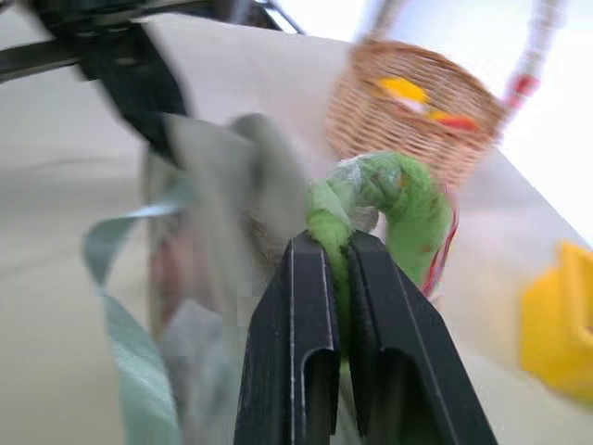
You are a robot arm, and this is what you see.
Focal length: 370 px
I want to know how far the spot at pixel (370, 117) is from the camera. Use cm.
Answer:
Looks like 39cm.
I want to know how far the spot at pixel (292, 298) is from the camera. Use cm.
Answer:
Looks like 6cm.
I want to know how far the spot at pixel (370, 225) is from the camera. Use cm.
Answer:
Looks like 11cm.
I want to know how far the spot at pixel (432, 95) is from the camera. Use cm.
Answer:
Looks like 53cm.
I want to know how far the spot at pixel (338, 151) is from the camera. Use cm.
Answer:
Looks like 44cm.
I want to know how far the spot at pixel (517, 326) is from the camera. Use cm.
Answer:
Looks like 38cm.
